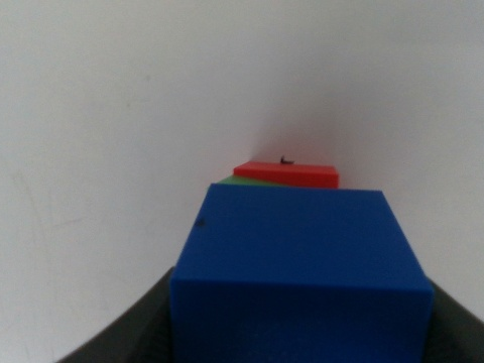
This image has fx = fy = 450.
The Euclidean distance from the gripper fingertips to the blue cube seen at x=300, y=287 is 28 millimetres.
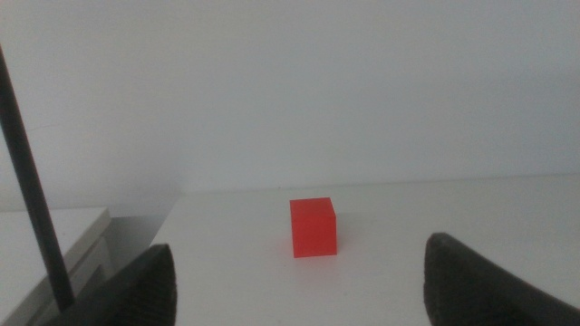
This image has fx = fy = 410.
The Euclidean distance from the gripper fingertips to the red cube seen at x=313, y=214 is 351 millimetres.
